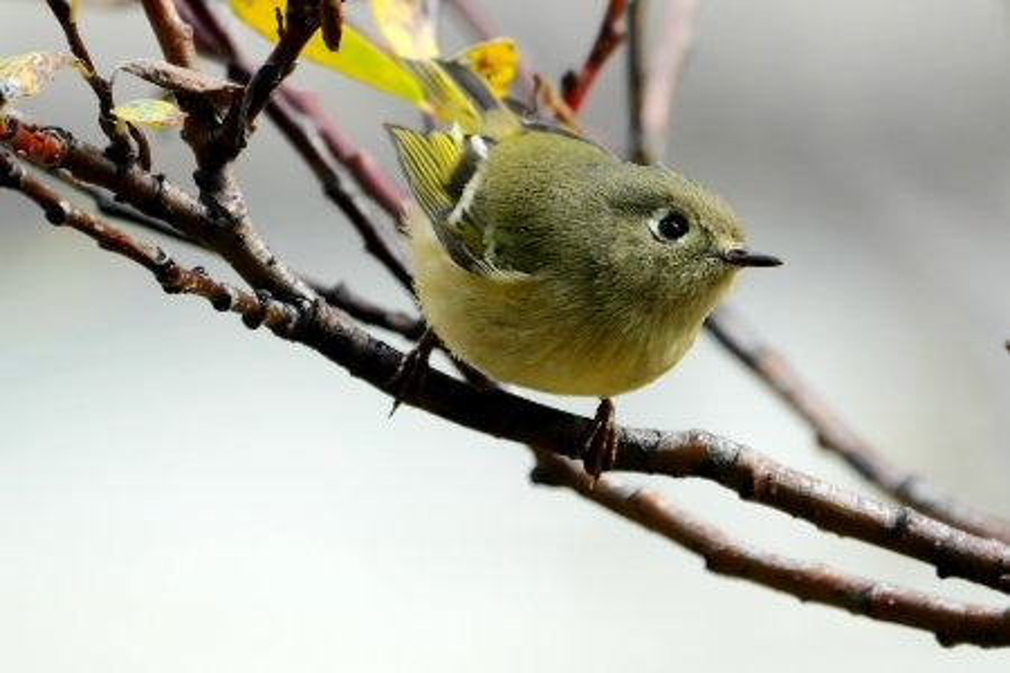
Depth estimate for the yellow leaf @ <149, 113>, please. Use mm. About 436 millimeters
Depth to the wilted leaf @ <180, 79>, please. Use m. About 0.442 meters
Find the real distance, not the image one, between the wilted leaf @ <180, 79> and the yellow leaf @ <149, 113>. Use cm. About 1.1 centimeters
